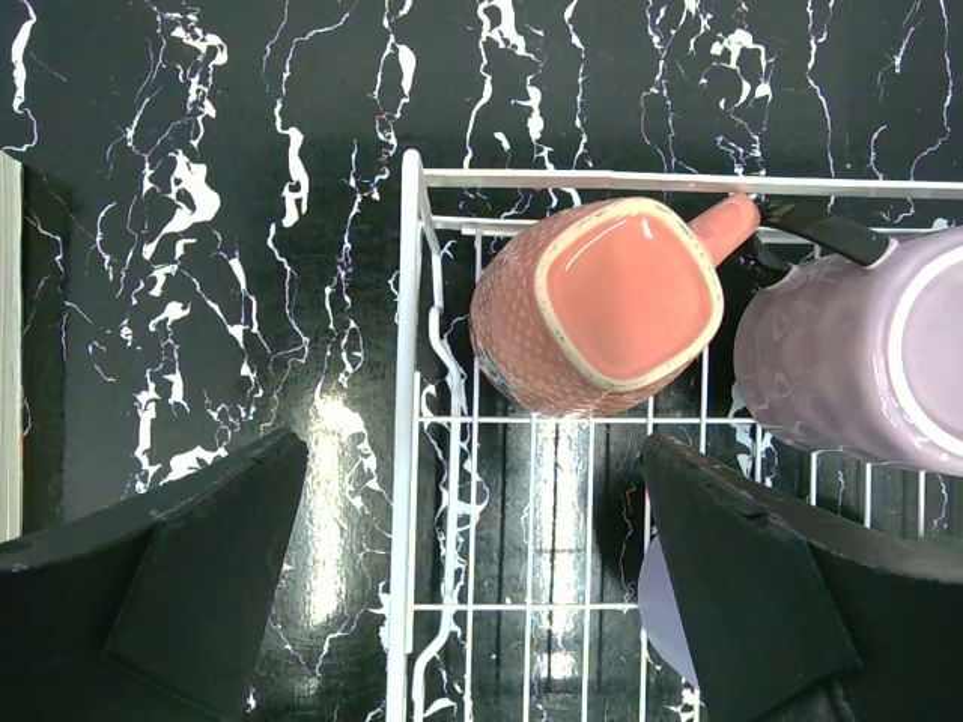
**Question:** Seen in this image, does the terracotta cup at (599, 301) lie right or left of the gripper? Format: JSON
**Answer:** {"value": "right"}

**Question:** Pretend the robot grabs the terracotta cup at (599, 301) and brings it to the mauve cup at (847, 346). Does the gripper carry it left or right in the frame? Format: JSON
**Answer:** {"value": "right"}

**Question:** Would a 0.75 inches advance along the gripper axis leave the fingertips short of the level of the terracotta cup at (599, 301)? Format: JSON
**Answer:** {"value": true}

